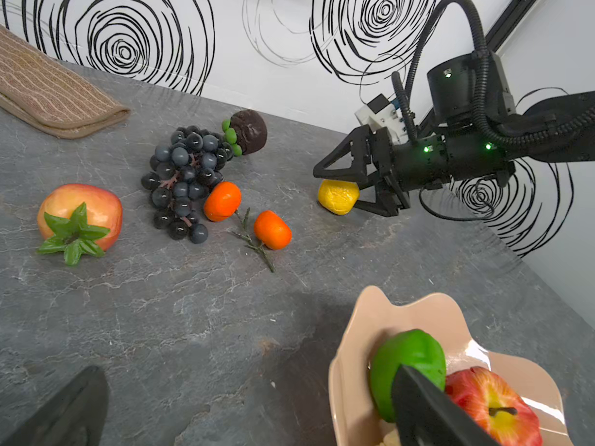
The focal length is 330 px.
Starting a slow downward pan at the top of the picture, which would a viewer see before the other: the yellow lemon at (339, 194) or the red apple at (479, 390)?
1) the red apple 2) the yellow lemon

2)

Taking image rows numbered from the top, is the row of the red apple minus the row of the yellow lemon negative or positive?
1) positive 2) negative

1)

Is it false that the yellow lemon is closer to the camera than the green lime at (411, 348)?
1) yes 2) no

1)

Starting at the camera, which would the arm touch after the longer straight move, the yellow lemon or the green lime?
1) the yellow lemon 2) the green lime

1)

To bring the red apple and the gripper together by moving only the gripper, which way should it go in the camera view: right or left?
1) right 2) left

1)

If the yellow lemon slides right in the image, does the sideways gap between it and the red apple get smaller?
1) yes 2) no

1)

